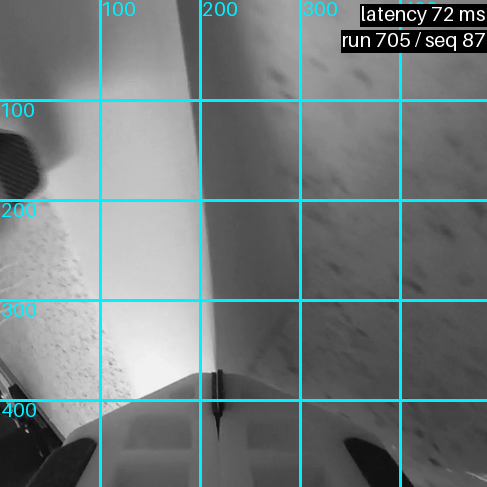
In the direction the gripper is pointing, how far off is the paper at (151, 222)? Something like 1.2 inches.
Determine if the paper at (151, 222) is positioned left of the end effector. yes
